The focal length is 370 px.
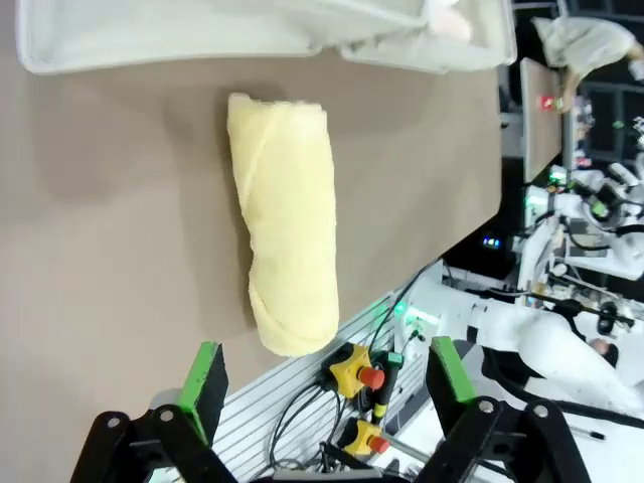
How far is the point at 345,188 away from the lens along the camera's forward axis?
1.336ft

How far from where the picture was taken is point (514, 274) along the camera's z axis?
1830 mm

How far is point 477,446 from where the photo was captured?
0.078 metres

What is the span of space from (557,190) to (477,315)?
4.076ft

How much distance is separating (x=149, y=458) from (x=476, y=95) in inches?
29.66

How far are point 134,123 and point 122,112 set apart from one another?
0.042 feet

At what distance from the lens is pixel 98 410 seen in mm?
238

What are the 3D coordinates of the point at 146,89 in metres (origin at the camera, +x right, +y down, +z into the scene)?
(-0.128, -0.117, 0.230)

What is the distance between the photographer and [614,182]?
64.0cm

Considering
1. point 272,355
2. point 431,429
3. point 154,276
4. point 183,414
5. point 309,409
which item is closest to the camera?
point 183,414

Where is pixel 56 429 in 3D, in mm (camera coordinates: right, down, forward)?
(-212, 146, 211)

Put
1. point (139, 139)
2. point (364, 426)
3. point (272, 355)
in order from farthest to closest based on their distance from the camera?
point (364, 426), point (272, 355), point (139, 139)

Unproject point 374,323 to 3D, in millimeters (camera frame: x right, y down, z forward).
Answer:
(118, 166, 782)

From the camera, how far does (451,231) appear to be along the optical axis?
63.4 centimetres

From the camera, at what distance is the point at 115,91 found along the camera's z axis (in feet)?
0.701

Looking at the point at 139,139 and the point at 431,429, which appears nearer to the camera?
the point at 139,139

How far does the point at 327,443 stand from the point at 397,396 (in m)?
0.341

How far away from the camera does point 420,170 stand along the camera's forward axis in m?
0.518

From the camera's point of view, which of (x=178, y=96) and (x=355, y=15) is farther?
(x=178, y=96)

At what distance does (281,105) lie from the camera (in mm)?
252

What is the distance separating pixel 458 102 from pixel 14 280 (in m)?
0.663

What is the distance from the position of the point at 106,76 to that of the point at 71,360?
0.209 meters

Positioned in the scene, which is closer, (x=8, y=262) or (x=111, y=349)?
(x=8, y=262)
